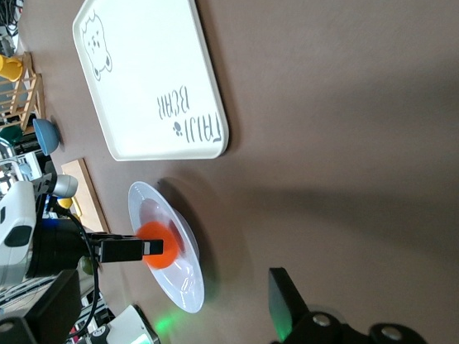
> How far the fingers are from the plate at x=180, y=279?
38.7 cm from the fingertips.
